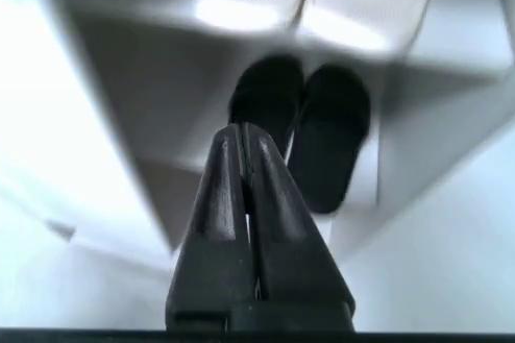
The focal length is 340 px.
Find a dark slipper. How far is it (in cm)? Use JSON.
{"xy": [334, 123], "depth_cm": 43.4}
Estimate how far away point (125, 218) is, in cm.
53.1
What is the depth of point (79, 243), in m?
0.77
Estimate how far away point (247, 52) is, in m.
0.55
